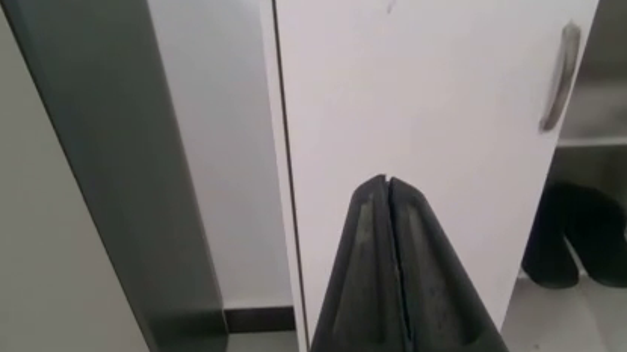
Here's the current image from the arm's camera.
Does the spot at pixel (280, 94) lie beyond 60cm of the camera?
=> No
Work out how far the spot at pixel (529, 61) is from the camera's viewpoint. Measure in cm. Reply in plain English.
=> Close to 38.3cm.
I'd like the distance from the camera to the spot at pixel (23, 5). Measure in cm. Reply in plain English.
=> Close to 37.2cm.
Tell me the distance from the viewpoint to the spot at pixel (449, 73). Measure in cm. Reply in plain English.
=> The spot at pixel (449, 73) sits about 38.7cm away.
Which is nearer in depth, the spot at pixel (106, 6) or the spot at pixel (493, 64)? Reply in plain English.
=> The spot at pixel (493, 64) sits closer.
